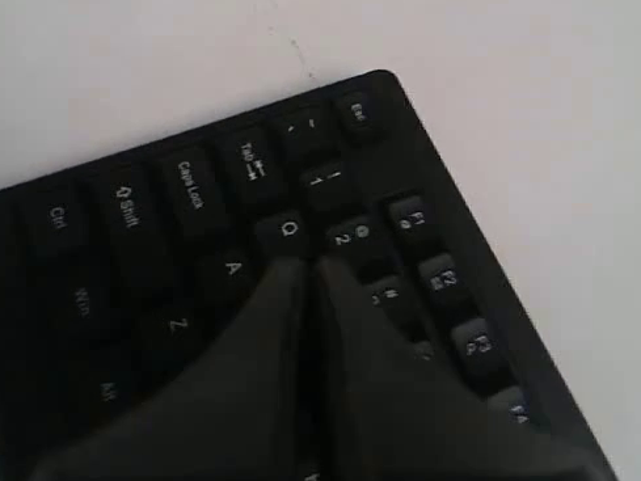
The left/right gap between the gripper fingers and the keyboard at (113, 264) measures five centimetres left.
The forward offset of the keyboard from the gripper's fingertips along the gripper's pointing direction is six centimetres.
